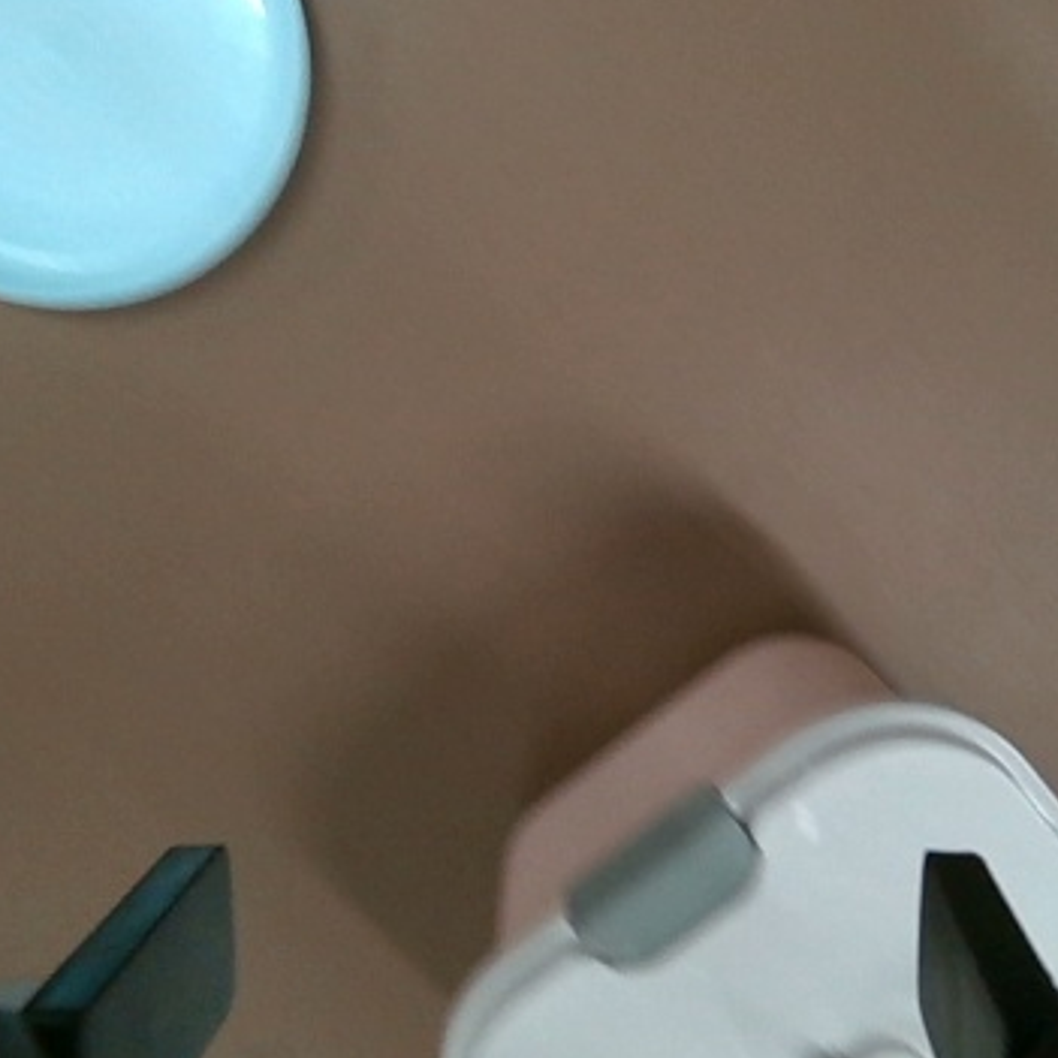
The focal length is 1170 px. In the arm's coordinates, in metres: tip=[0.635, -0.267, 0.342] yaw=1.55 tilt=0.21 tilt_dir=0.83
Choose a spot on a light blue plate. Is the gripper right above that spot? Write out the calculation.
Light blue plate: pixel (31, 16)
Spot straight below the gripper: (495, 440)
Gap right in the image ≈ -0.165 m
Gap up in the image ≈ 0.170 m
Image right, in the arm's axes = (cos(yaw), sin(yaw)) = (cos(1.55), sin(1.55)) = (0.021, 1.000)
Image up, in the arm's axes = (-sin(yaw), cos(yaw)) = (-1.000, 0.021)
Move = gap right × image right + gap up × image up = -0.165 × (0.021, 1.000) + 0.170 × (-1.000, 0.021) = (-0.173, -0.161) m
Target = tip + move = (0.635, -0.267) + (-0.173, -0.161) = (0.462, -0.428) m
Distance to move = √((-0.173)² + (-0.161)²) = 0.236 m
Lined up (within 0.02 m)? 0.236 ≥ 0.02, so no
